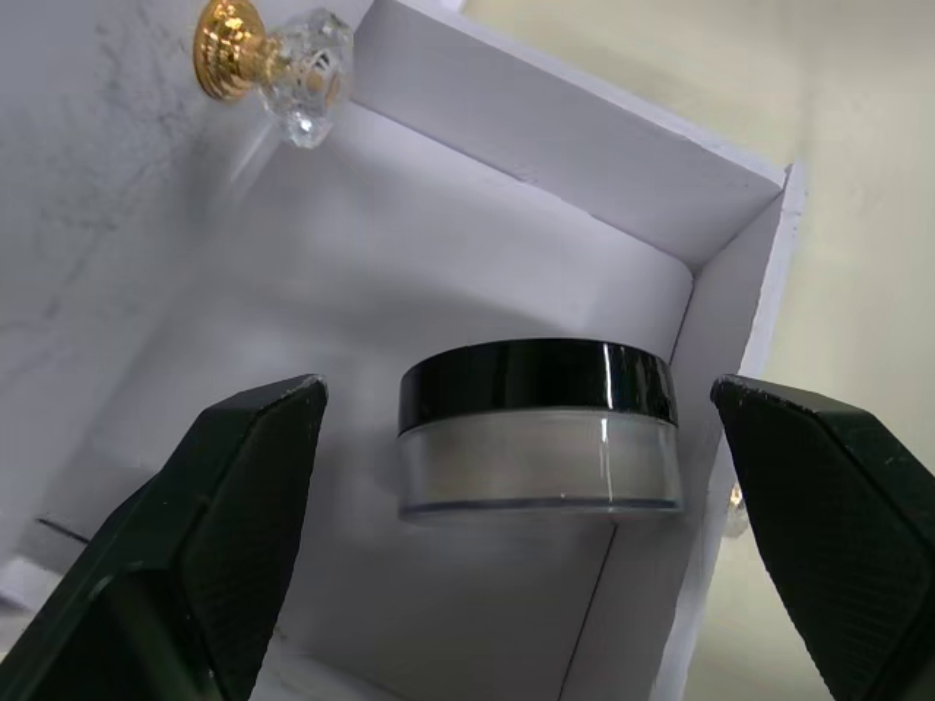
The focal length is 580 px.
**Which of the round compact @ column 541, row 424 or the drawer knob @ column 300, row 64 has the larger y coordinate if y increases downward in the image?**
the round compact

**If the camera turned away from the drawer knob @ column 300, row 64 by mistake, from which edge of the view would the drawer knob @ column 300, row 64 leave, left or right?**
left

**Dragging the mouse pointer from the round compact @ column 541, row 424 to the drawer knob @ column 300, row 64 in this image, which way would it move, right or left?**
left

